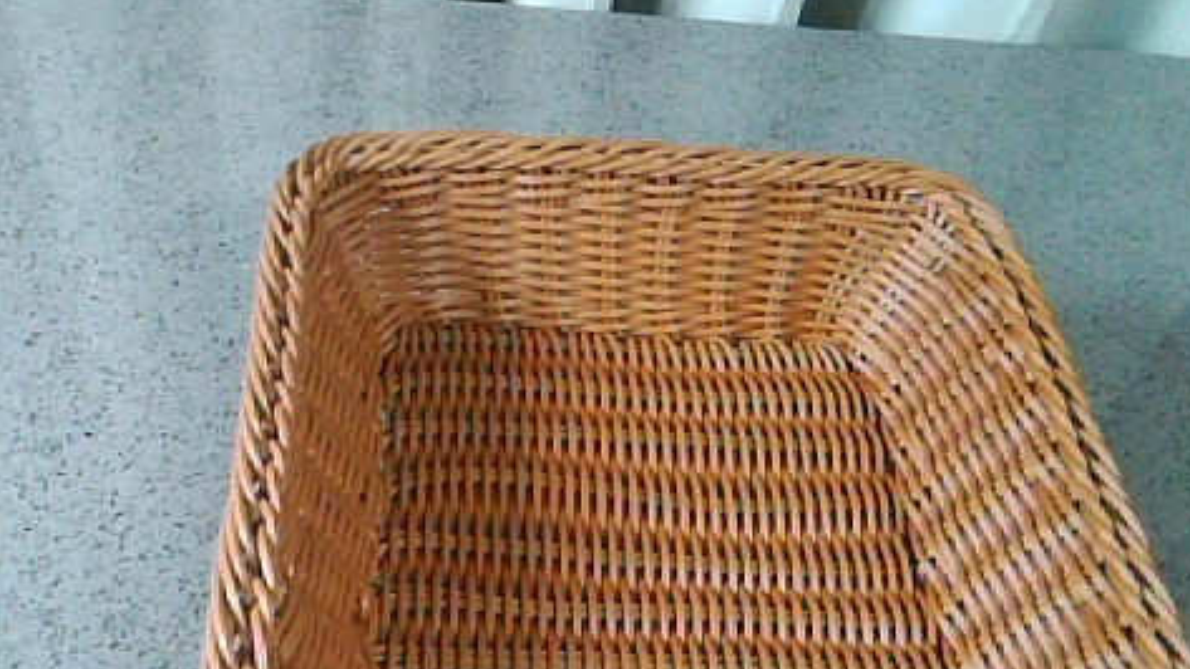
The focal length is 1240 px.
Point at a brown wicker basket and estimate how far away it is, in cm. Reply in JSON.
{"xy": [667, 466], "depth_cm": 40.3}
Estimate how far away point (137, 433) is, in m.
0.40
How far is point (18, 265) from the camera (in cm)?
44.6
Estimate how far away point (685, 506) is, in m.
0.39
